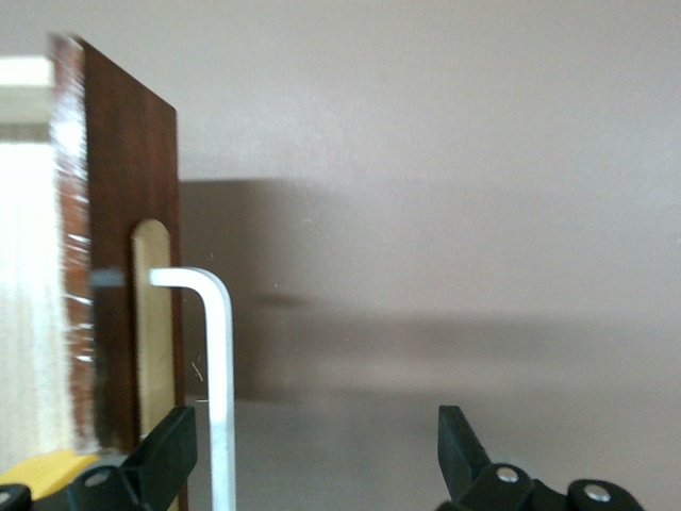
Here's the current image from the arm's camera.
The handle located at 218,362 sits 5 centimetres from the gripper's fingertips.
